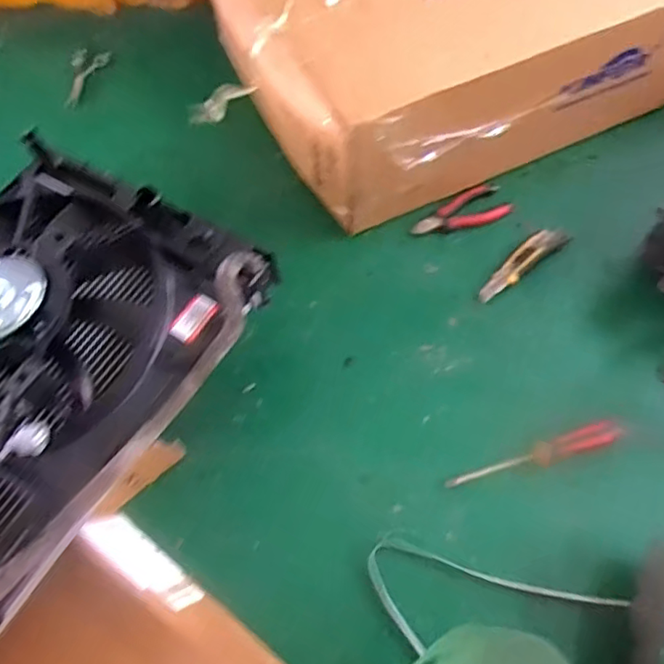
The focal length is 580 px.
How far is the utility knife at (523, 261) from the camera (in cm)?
84.6
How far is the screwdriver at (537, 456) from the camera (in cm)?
71.8
